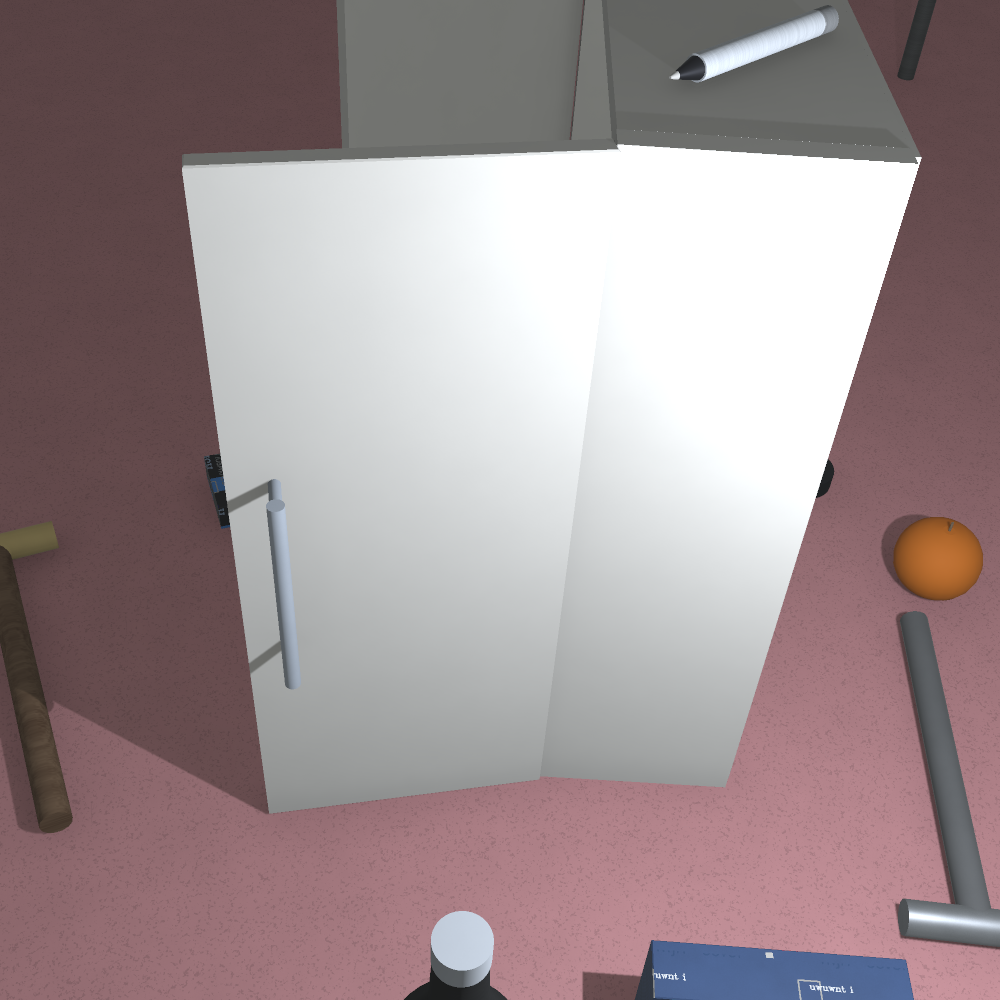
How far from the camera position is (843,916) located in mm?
926

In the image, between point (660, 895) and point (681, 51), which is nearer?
point (681, 51)

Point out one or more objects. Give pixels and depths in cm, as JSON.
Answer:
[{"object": "hammer", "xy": [951, 810], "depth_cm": 97.3}]

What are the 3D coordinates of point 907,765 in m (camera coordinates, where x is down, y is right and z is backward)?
(0.225, 0.346, -1.032)

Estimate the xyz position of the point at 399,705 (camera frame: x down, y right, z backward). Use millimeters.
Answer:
(152, -74, -899)

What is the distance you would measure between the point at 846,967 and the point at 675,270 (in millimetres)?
472

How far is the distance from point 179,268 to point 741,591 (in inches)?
37.91

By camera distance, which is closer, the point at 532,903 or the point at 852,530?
the point at 532,903

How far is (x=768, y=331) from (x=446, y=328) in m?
0.186

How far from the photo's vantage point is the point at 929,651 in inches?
43.09

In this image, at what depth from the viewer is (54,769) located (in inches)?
37.72

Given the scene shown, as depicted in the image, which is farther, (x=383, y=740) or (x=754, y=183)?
(x=383, y=740)

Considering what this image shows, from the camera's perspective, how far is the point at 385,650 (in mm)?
854

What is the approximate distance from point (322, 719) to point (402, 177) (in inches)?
17.22

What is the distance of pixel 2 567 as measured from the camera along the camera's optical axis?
1.110m

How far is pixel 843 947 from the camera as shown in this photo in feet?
2.977

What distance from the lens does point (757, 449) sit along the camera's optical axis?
760 millimetres

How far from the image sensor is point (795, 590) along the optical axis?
1177 millimetres
